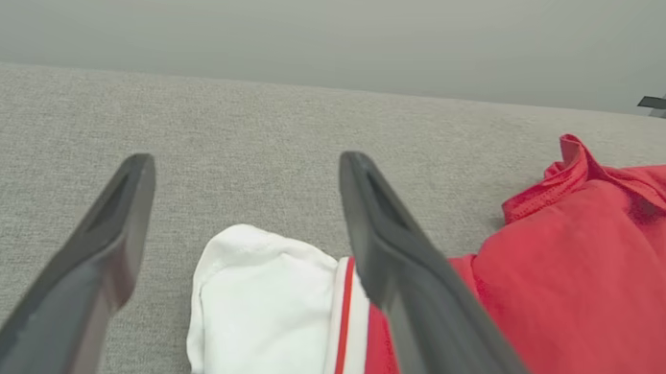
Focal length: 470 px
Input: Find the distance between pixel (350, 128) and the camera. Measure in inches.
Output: ~15.3 in
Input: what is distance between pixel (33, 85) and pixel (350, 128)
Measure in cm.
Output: ~25.7 cm
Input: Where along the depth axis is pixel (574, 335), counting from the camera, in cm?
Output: ~21.9 cm
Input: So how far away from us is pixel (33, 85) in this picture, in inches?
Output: ~12.8 in
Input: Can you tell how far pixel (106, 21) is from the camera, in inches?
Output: ~21.8 in
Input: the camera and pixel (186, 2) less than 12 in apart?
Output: No
